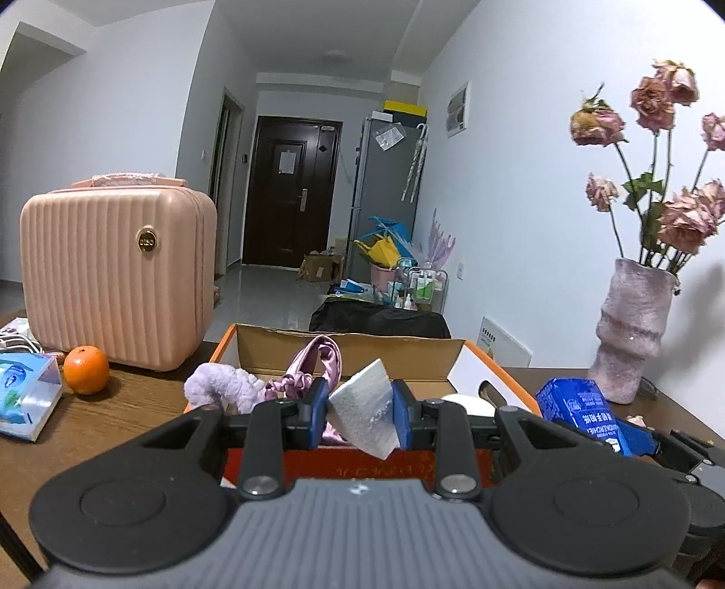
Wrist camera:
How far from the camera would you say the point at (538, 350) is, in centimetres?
around 103.2 cm
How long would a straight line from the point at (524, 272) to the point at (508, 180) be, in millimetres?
around 435 mm
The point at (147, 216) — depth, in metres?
around 0.311 m
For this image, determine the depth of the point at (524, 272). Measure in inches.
around 46.3 in
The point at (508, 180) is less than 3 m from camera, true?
yes
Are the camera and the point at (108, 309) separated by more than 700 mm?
no
